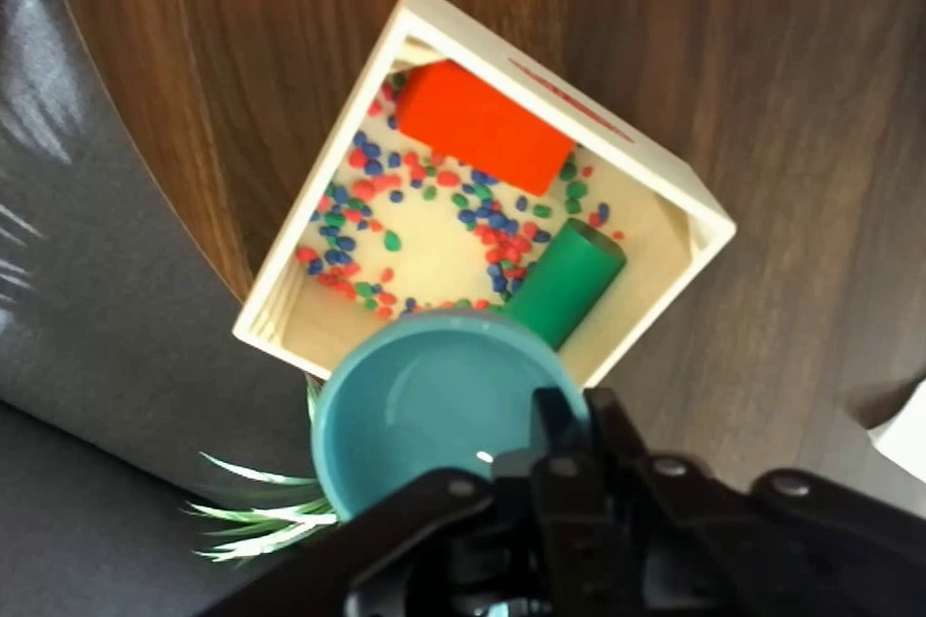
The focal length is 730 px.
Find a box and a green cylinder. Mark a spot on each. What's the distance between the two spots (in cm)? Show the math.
Box: at (299, 321), depth ≈ 29.9 cm
Green cylinder: at (574, 272), depth ≈ 29.8 cm
Offset across the image ≈ 11.4 cm
Depth offset = 29.9 - 29.8 = 0.1 cm
Straight-line distance = sqrt(offset across the image^2 + depth offset^2) = sqrt(11.4^2 + 0.1^2) = 11.4 cm
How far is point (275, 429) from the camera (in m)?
1.236
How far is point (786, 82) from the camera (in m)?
0.283
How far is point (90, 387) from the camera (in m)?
1.195
